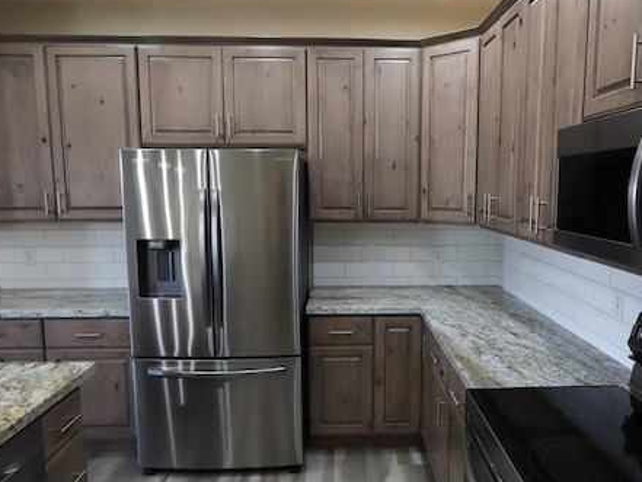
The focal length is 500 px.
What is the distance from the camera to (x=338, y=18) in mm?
3256

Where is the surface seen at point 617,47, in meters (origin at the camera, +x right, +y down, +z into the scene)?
(0.79, -0.52, 1.26)

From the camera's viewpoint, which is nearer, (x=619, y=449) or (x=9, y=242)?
(x=619, y=449)

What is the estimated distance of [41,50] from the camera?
10.2 ft

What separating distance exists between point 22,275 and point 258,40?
2.21m

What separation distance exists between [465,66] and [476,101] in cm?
21

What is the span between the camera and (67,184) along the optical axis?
3170 mm

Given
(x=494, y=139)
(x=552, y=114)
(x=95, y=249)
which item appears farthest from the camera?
(x=95, y=249)

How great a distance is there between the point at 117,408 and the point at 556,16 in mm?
2996

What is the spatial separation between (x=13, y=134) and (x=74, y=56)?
60cm

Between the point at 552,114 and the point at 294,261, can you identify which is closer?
the point at 552,114

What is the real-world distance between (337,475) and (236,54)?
249 cm

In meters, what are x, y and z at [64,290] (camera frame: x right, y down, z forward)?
(-1.69, 0.33, 3.50)

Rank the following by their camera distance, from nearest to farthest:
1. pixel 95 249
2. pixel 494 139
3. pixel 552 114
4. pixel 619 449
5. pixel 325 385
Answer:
pixel 619 449, pixel 552 114, pixel 494 139, pixel 325 385, pixel 95 249

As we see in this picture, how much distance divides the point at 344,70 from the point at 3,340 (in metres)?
2.49

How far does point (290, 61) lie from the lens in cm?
300

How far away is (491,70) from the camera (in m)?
2.50

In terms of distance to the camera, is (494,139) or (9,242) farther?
(9,242)

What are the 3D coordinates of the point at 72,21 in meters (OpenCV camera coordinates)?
(-1.56, -1.39, 3.38)

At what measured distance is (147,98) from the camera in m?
3.06

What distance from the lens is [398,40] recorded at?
2.97m

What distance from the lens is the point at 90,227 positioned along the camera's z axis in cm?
347

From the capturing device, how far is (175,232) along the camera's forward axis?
270cm
